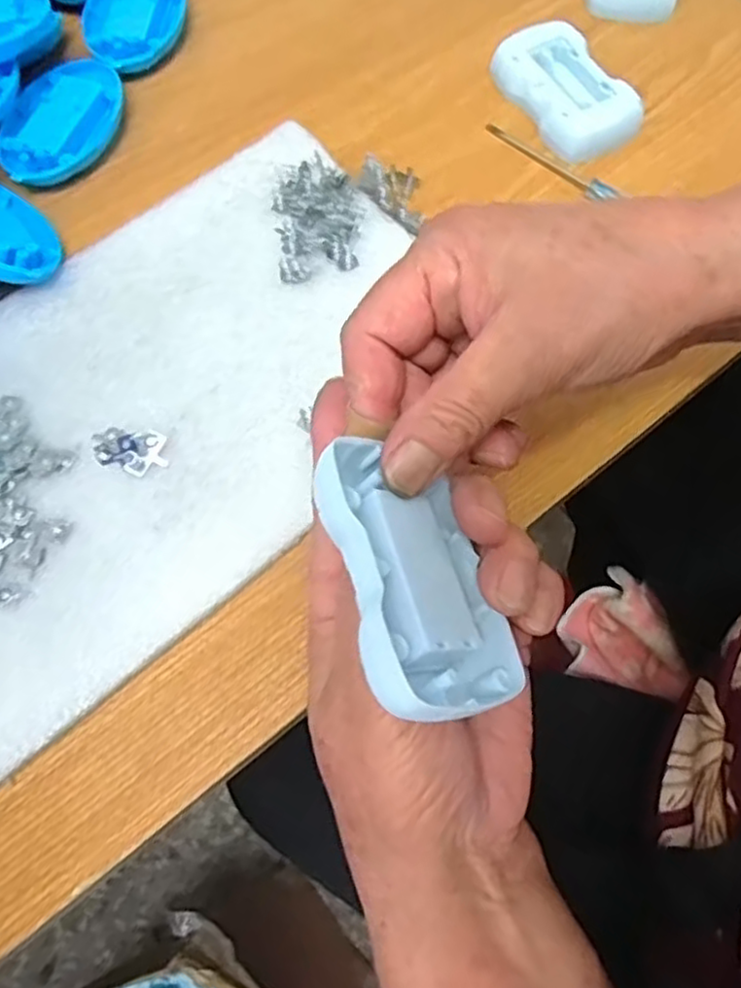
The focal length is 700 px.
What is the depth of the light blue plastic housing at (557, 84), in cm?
38.6
